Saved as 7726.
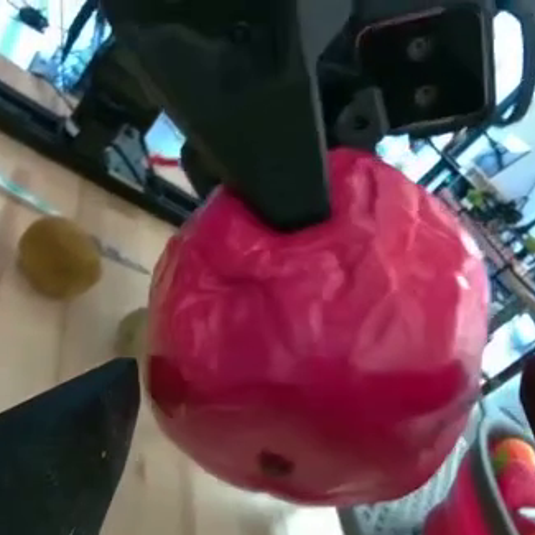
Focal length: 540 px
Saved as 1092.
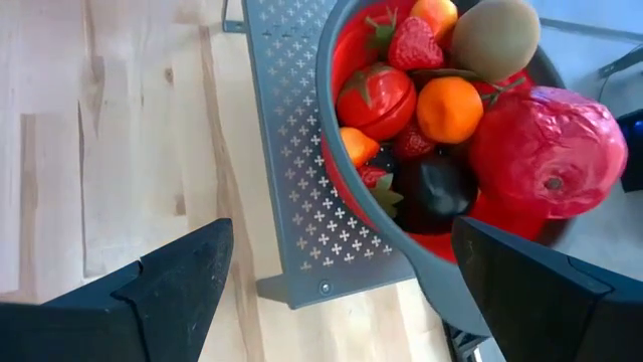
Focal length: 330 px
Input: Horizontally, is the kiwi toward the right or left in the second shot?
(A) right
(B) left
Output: A
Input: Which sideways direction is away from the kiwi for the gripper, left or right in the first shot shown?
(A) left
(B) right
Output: B
